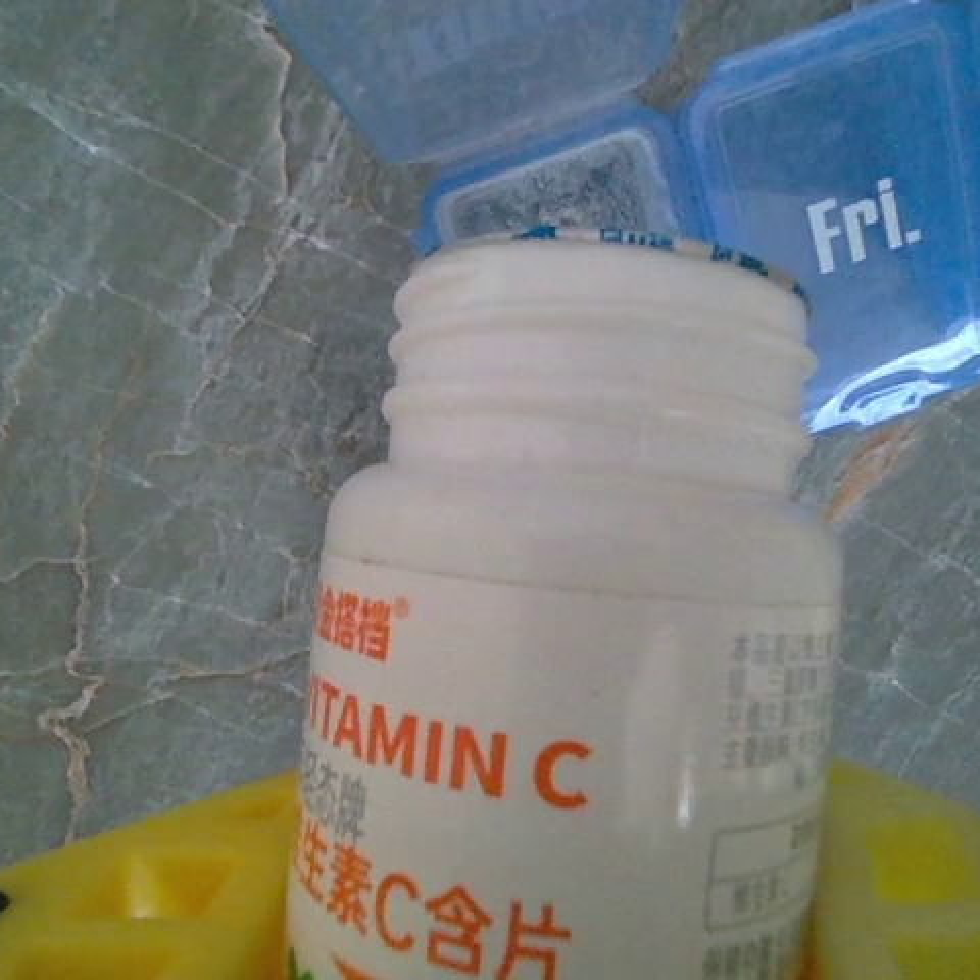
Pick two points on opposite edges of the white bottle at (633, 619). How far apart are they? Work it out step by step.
Real span ≈ 4.2 cm
Edge pixels: (320, 593), (833, 637)
Span in the image = sqrt((833 - 320)^2 + (637 - 593)^2) = 515 px
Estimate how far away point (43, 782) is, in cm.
13.0
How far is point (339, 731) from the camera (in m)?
0.062
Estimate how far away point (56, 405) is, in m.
0.108
